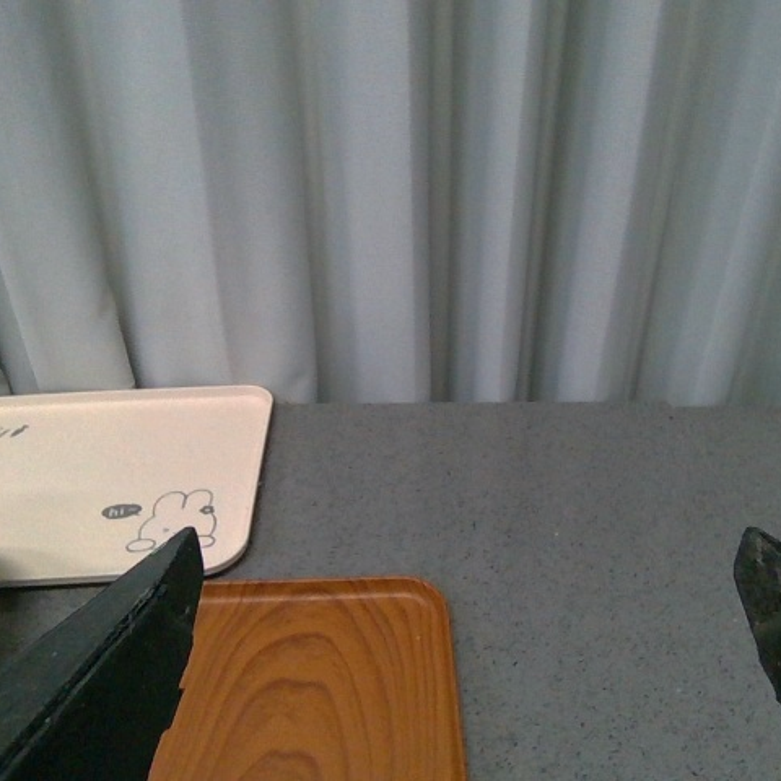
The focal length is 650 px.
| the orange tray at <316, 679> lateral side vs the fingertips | left |
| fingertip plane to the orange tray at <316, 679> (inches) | 7.1 |
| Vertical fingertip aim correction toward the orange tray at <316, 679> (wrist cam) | down |
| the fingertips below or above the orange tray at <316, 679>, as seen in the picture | above |
